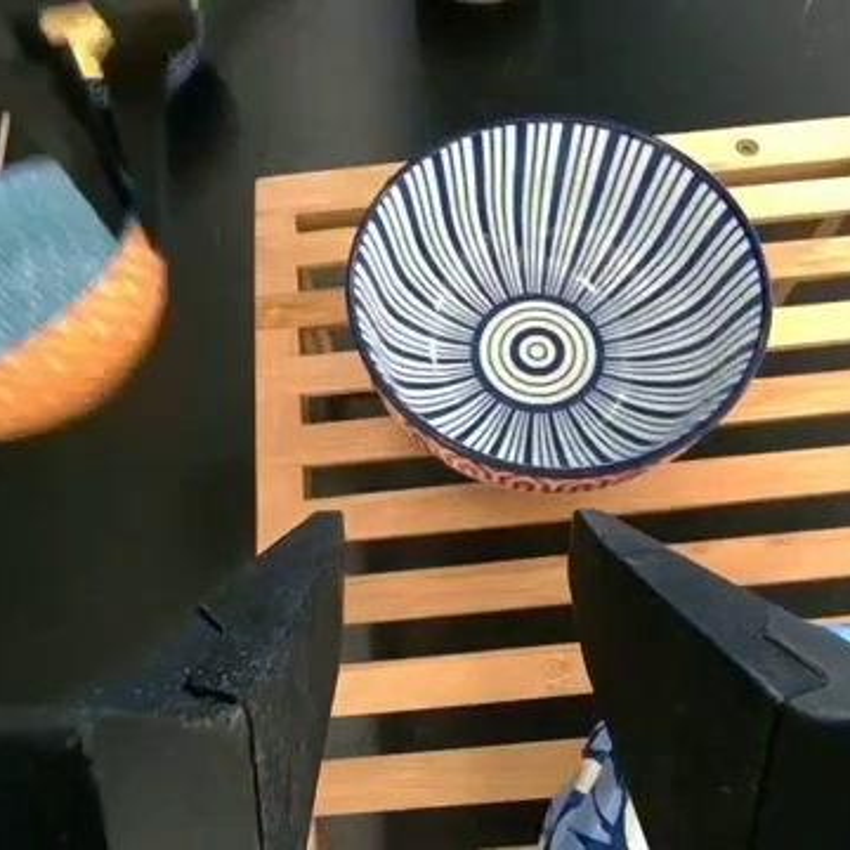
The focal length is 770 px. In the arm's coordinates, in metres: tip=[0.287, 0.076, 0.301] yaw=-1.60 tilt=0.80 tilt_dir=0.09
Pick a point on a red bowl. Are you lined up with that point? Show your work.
Red bowl: pixel (553, 293)
Going straight down, the gripper lands at: (494, 670)
Offset right in the image ~ 0.026 m
Offset up in the image ~ 0.119 m
Image right, in the arm's axes = (cos(yaw), sin(yaw)) = (cos(-1.60), sin(-1.60)) = (-0.029, -1.000)
Image up, in the arm's axes = (-sin(yaw), cos(yaw)) = (1.000, -0.029)
Move = offset right * image right + offset up * image up = 0.026 * (-0.029, -1.000) + 0.119 * (1.000, -0.029) = (0.118, -0.029) m
New position = tip + move = (0.287, 0.076) + (0.118, -0.029) = (0.405, 0.047) m
Length of the move = sqrt(0.118**2 + (-0.029)**2) = 0.122 m
Lined up (within 0.02 m)? 0.122 >= 0.02, so no
